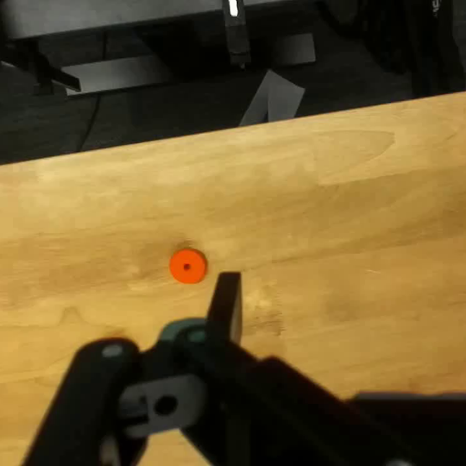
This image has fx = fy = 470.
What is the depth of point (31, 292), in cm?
49.6
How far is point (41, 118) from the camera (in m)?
1.26
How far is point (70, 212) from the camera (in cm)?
48.4
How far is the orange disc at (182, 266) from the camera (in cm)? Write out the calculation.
Physical size ~ 3.9 cm
Edge pixels: (169, 266), (206, 266)
Size in pixels = 206 - 169 = 37 px
Depth = focal length * physical size / size in pixels = 470 * 3.9 / 37 = 49.5 cm
